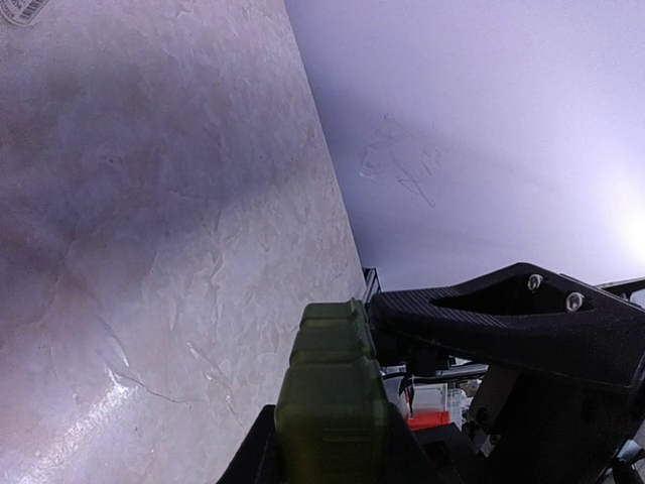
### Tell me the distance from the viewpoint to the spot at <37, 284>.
12.8 centimetres.

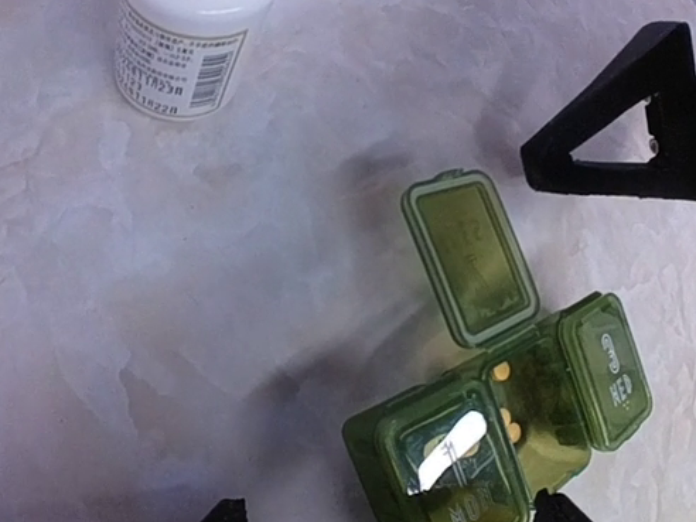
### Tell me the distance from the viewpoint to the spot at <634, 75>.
12.0 centimetres.

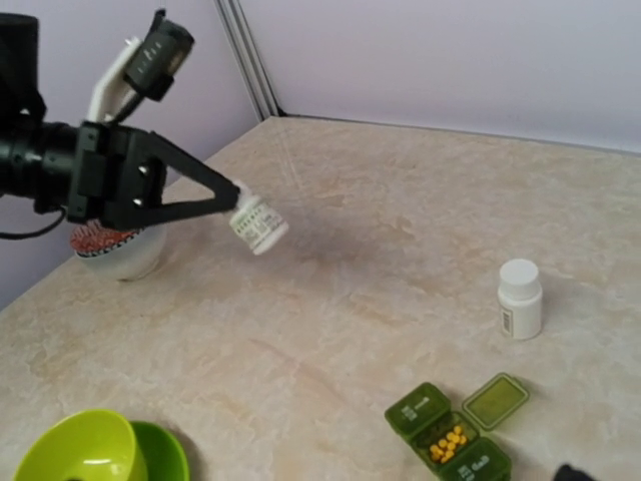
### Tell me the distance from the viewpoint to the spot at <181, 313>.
53.9 centimetres.

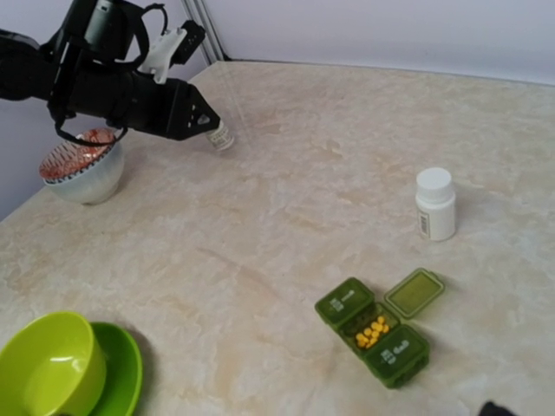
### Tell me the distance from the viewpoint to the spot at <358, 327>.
31.6 centimetres.

